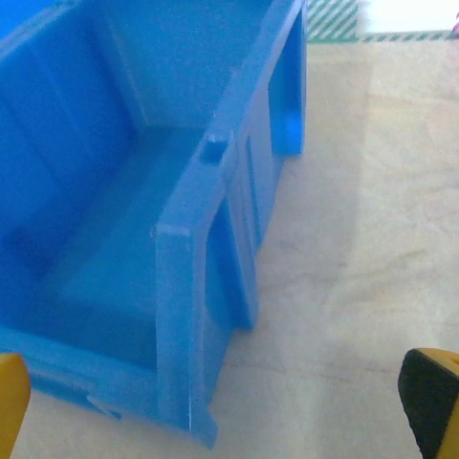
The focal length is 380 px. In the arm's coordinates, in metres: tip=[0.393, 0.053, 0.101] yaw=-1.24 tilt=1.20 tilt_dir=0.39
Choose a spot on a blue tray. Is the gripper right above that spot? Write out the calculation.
Blue tray: pixel (99, 145)
Going straight down, the gripper lands at: (247, 453)
Offset right in the picture ≈ -0.091 m
Offset up in the picture ≈ 0.191 m
Picture right, in the arm's axes = (cos(yaw), sin(yaw)) = (cos(-1.24), sin(-1.24)) = (0.325, -0.946)
Picture up, in the arm's axes = (-sin(yaw), cos(yaw)) = (0.946, 0.325)
Move = offset right × picture right + offset up × picture up = -0.091 × (0.325, -0.946) + 0.191 × (0.946, 0.325) = (0.151, 0.148) m
New position = tip + move = (0.393, 0.053) + (0.151, 0.148) = (0.544, 0.201) m
Distance to move = √(0.151² + 0.148²) = 0.211 m
Lined up (within 0.02 m)? 0.211 ≥ 0.02, so no
